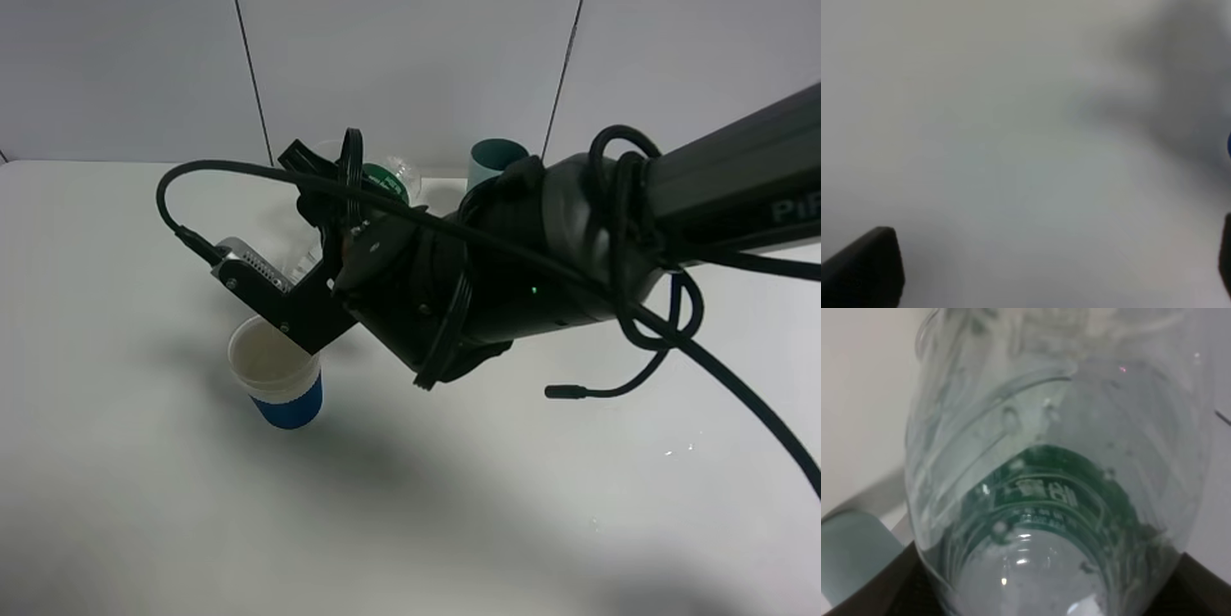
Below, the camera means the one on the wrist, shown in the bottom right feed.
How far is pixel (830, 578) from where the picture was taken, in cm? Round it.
About 29 centimetres.
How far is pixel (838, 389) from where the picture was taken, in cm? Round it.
About 20 centimetres.
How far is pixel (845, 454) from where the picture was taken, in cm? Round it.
About 24 centimetres.
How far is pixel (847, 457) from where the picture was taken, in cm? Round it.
About 25 centimetres.
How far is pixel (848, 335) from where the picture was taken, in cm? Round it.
About 18 centimetres.
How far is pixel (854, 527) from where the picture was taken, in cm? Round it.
About 31 centimetres.
